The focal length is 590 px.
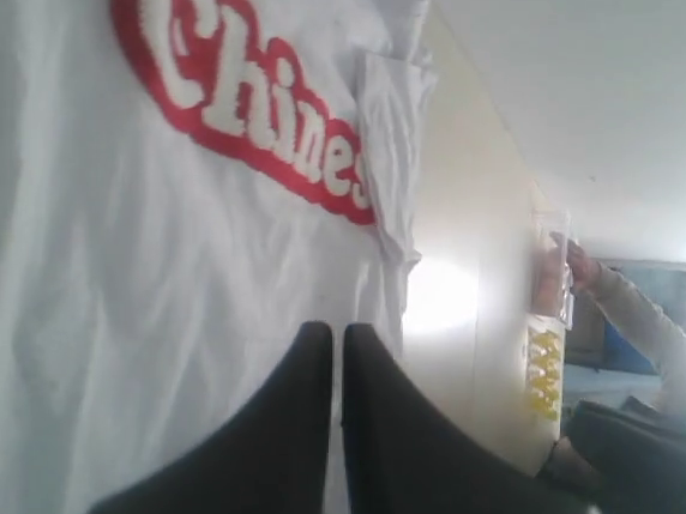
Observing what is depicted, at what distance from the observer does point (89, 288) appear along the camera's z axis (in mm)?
232

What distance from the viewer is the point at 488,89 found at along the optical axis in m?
0.815

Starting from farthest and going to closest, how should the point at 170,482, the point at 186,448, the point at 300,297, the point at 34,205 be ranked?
1. the point at 300,297
2. the point at 186,448
3. the point at 34,205
4. the point at 170,482

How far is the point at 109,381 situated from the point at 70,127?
0.101m

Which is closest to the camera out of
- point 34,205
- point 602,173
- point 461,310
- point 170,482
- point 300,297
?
point 170,482

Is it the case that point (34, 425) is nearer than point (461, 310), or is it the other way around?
point (34, 425)

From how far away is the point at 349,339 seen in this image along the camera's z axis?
0.105 meters

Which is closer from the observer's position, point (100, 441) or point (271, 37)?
point (100, 441)

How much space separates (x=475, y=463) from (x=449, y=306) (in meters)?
0.640

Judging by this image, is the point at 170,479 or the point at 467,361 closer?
the point at 170,479

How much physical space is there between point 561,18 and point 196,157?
0.489 m

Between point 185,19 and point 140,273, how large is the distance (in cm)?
11.7

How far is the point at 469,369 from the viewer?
780 millimetres

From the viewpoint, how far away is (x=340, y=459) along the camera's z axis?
103 millimetres

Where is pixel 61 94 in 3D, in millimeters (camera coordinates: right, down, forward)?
(-100, -58, 212)

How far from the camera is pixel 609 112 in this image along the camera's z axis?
84.4cm

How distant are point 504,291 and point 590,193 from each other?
0.489 m

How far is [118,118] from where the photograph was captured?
0.766ft

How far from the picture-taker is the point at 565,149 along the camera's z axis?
40.54 inches

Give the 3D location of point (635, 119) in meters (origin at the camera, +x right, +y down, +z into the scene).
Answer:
(0.426, -0.201, 0.856)

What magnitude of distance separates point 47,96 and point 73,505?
0.151 m

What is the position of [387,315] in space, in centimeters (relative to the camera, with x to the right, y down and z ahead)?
(3.6, 4.7, 47.9)

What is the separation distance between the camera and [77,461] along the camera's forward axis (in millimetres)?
231
